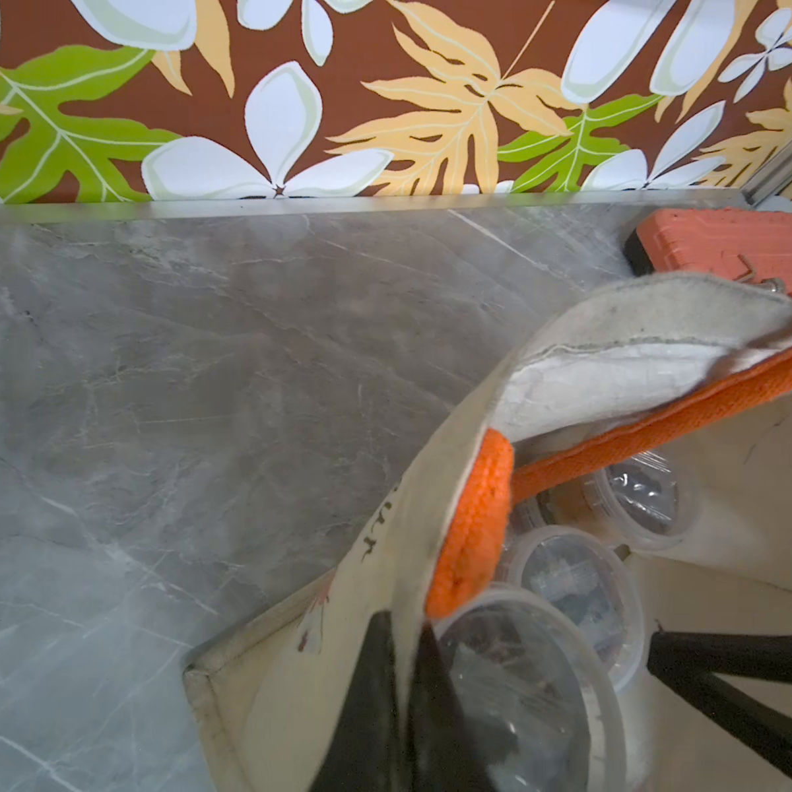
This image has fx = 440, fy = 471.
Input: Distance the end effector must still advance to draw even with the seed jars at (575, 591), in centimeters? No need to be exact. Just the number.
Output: 8
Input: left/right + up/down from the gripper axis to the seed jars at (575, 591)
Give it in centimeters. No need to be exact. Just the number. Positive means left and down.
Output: -8, 8
